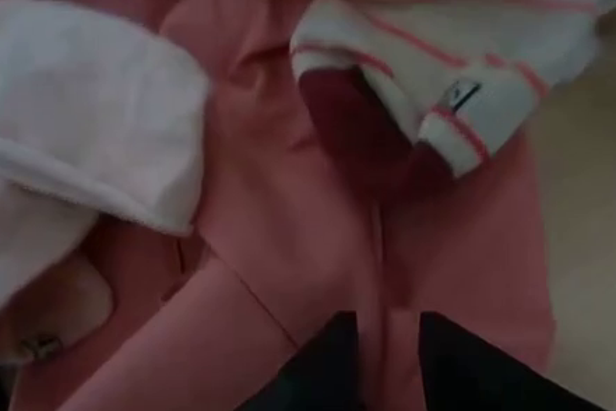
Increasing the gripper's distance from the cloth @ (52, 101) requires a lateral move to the right.
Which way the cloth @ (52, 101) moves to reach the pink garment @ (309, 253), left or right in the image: right.
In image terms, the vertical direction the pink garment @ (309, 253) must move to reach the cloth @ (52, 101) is up.
